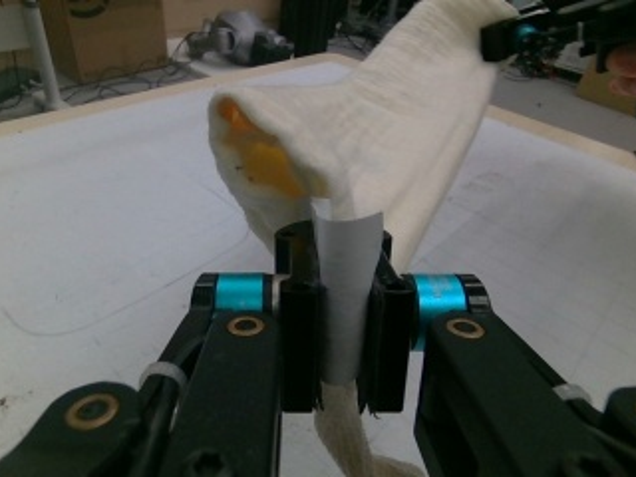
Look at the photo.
Input: Tell me whether pixel column 76, row 368 is closer to the camera than pixel column 356, row 269.
Output: No.
Input: Is pixel column 10, row 358 nearer the camera than the white label strip at column 342, row 289, or is it the reverse?
Output: The white label strip at column 342, row 289.
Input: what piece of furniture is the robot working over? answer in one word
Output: table
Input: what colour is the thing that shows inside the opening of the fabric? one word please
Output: orange
Input: Check whether the distance from the camera to pixel column 593, row 203 exceeds 30 inches.
Output: No.
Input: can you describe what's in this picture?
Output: a black gripper with blue parts is holding a cream-coloured piece of fabric over a white table, while another black gripper holds the fabric's far end.
